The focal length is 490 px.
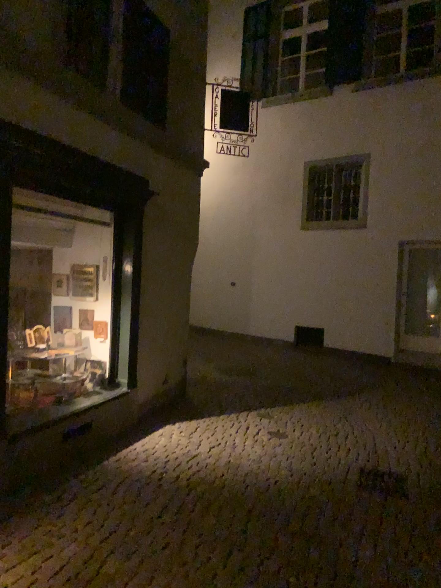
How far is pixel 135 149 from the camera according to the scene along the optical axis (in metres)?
4.78

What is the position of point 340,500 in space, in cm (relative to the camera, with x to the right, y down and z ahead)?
(88, 155, 357)

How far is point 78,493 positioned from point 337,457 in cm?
228

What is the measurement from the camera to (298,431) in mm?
4918

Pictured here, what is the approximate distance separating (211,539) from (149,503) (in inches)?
22.5

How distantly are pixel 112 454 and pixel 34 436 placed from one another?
0.79 m

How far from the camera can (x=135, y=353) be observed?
16.3 feet

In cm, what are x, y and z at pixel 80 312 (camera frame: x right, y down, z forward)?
(-138, 25, 485)

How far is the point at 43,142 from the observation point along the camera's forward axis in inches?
133

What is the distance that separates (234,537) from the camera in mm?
2961

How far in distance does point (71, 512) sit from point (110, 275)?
89.2 inches

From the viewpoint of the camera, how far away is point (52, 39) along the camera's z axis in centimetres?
358

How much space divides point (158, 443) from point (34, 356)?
1.33m

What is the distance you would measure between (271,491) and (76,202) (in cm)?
280

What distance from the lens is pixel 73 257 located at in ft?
15.9

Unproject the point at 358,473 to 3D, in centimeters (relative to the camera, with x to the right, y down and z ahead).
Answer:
(116, 155, 409)

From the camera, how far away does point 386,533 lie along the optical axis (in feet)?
10.4

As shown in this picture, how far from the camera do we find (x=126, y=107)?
459 centimetres
